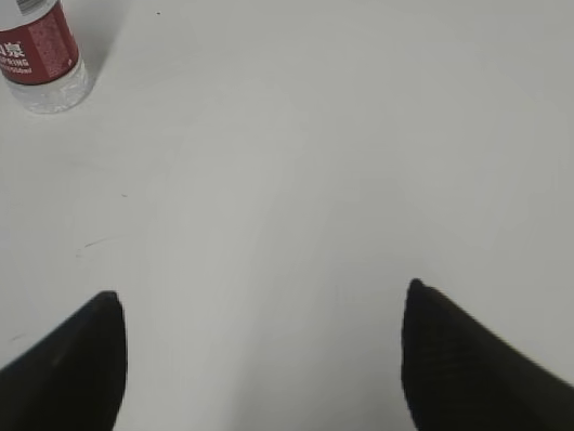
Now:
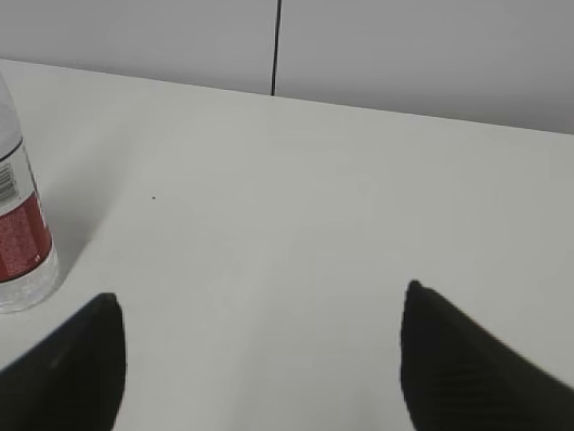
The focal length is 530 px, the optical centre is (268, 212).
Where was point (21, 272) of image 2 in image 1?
[58, 74]
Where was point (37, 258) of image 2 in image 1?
[69, 62]
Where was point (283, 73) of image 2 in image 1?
out of view
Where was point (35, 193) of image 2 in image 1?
[59, 0]
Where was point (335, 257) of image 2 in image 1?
[326, 55]
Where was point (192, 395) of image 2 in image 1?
[210, 165]
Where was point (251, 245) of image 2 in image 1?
[251, 49]
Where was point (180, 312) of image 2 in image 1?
[194, 106]
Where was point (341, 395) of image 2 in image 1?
[330, 159]
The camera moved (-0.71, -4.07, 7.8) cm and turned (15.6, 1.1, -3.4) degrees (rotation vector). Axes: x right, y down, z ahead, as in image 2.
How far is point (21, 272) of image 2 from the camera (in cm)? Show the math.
In image 1: (58, 74)
Lens distortion: small
Without the rotation = (58, 74) rotated by (-15.6, -1.1, 3.4) degrees = (58, 209)
Parallax in y = 209 − 272 = -63 px
Pixels from centre = 209 − 212 = -3 px
Depth = (focal length × move down − pixels from centre × move ahead) / parallax = (530 × (-4.07) − (-3) × 7.8) / (-63) = (-2157.1 − (-23.4)) / (-63) = -2133.7 / (-63) = 33.9 cm
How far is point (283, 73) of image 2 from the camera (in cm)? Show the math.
In image 1: out of view, so can't triangulate
Depth ≈ 63.1 cm
